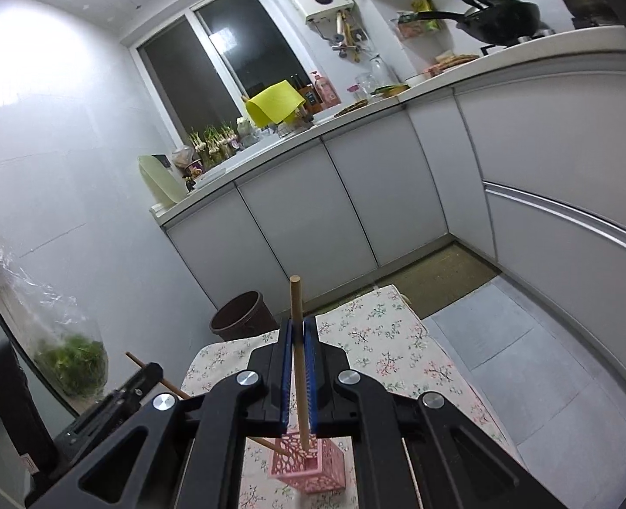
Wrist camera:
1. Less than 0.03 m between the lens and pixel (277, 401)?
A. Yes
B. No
B.
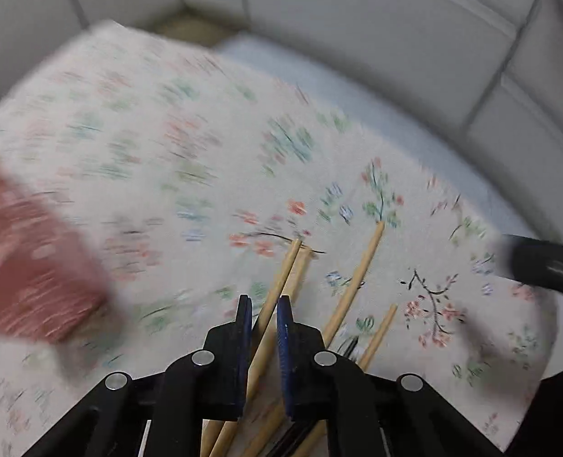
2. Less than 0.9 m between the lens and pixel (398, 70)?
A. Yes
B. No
A.
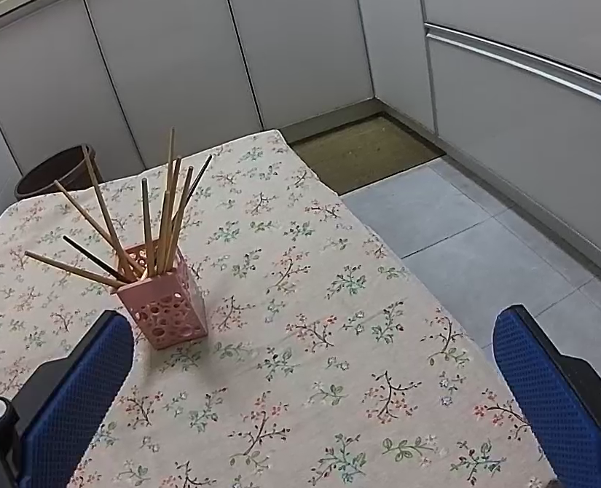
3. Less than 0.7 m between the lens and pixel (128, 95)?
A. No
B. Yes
A.
